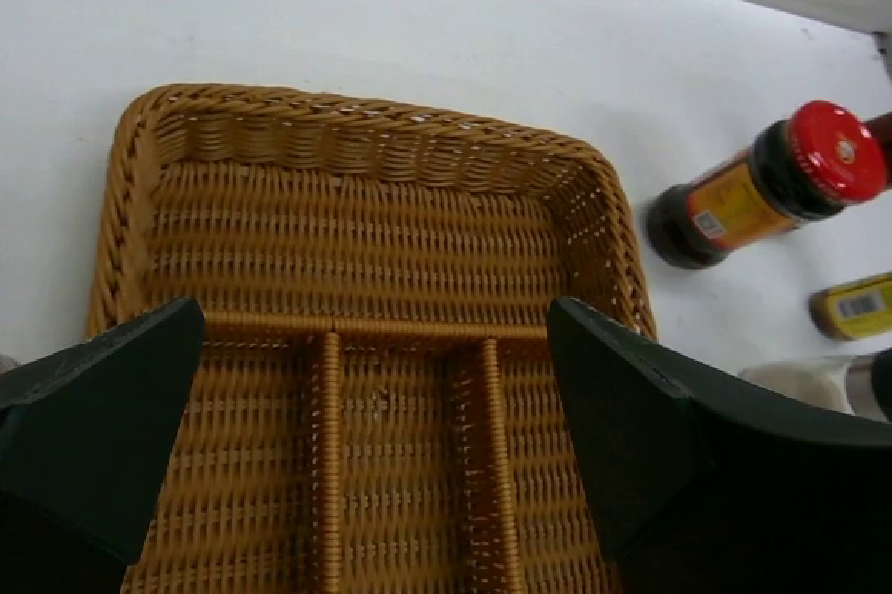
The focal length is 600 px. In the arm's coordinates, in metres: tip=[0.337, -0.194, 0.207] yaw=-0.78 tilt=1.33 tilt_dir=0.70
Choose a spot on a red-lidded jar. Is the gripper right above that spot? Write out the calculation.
Red-lidded jar: pixel (812, 165)
Spot straight below the gripper: (261, 420)
Offset right in the picture ≈ 0.275 m
Offset up in the picture ≈ 0.131 m
Picture right, in the arm's axes = (cos(yaw), sin(yaw)) = (cos(-0.78), sin(-0.78)) = (0.711, -0.703)
Picture up, in the arm's axes = (-sin(yaw), cos(yaw)) = (0.703, 0.711)
Move = offset right · picture right + offset up · picture up = 0.275 · (0.711, -0.703) + 0.131 · (0.703, 0.711) = (0.288, -0.100) m
New position = tip + move = (0.337, -0.194) + (0.288, -0.100) = (0.625, -0.294) m
Length of the move = √(0.288² + (-0.100)²) = 0.305 m
Lined up (within 0.02 m)? 0.305 ≥ 0.02, so no
